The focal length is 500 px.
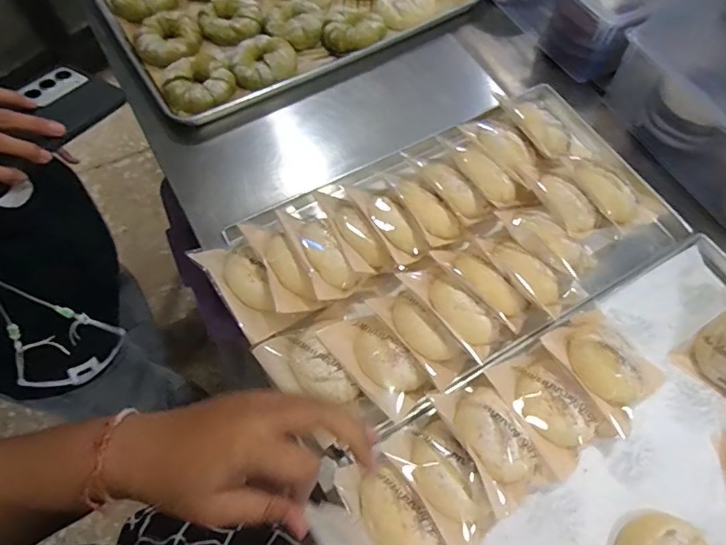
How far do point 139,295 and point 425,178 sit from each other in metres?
0.72

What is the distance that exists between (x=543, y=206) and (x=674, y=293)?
203 mm

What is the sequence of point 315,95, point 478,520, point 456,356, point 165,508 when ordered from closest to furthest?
point 165,508 → point 478,520 → point 456,356 → point 315,95

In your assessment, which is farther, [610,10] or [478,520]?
[610,10]

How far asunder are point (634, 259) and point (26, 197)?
80.1 centimetres

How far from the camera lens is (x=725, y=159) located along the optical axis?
2.328 ft

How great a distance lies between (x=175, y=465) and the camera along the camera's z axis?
279mm

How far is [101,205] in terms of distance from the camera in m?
1.60

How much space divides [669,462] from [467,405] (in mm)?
248

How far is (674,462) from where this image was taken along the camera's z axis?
56.0cm

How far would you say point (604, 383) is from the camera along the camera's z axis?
0.55m

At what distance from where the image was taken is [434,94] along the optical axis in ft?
2.81

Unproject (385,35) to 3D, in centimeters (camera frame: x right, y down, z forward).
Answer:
(4.0, -40.4, 85.7)

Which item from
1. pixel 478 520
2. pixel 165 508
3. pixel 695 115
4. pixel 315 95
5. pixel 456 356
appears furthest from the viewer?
pixel 315 95

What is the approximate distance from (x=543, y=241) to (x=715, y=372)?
0.25 meters

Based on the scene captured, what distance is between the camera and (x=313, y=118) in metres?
0.82

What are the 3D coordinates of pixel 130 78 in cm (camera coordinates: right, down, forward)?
(-37.6, -31.5, 82.9)

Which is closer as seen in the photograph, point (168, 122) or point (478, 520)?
point (478, 520)

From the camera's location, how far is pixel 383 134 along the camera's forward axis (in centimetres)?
84.5

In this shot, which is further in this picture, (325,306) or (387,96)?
(387,96)

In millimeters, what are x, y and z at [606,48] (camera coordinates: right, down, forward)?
(371, -341, 754)

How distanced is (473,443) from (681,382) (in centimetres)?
29.6

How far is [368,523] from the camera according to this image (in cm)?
47.9
